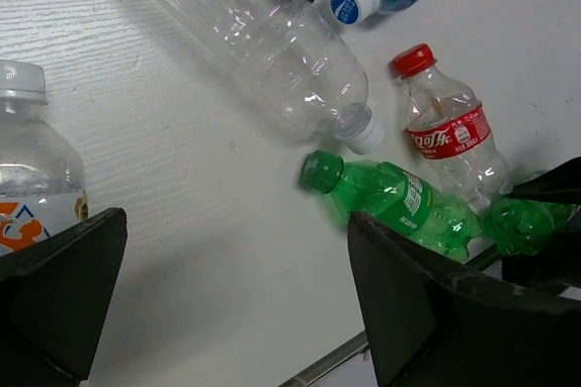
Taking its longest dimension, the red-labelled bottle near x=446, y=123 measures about 15.9 centimetres.
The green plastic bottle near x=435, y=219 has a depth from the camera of 31.8 centimetres.
